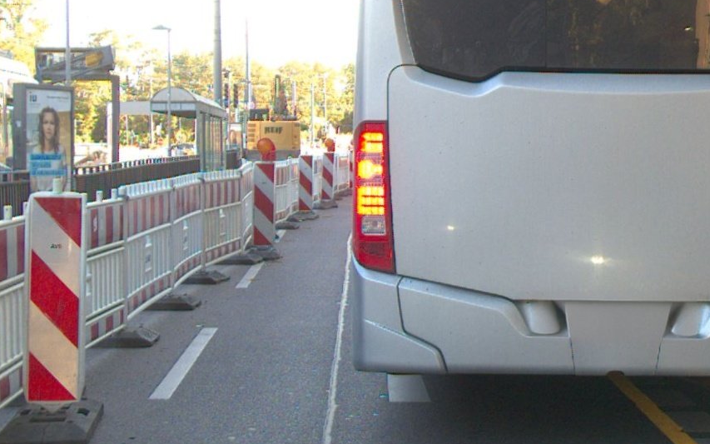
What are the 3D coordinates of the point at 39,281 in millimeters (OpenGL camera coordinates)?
(-1602, -281, -7118)

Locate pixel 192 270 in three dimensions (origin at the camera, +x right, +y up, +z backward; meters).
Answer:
(-1.61, -0.45, -13.82)

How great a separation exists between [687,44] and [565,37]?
57 cm

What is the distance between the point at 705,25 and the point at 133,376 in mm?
4444

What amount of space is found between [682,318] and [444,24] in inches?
67.5

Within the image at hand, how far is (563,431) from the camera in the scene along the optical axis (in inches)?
252

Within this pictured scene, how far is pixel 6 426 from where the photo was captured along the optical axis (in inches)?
283

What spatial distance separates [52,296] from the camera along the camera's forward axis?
712 centimetres

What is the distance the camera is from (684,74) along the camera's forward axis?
6134 mm

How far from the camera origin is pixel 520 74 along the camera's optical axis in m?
6.78

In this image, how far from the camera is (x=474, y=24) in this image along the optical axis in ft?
20.4

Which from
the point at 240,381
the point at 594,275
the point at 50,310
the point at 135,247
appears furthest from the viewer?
the point at 135,247

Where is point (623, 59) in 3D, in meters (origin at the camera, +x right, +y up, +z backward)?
(1.26, 0.72, -6.19)

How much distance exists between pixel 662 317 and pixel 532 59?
4.25 ft

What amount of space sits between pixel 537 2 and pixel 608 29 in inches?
13.9

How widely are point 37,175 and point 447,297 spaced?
17.3 meters

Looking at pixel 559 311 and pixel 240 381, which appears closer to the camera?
pixel 559 311

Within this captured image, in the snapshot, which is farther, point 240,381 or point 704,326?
point 240,381

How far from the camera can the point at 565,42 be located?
243 inches

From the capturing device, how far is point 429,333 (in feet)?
20.6

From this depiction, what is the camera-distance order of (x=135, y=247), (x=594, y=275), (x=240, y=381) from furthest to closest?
1. (x=135, y=247)
2. (x=240, y=381)
3. (x=594, y=275)

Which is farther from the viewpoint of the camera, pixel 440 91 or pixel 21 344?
pixel 21 344

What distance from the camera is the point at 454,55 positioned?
6.24 m
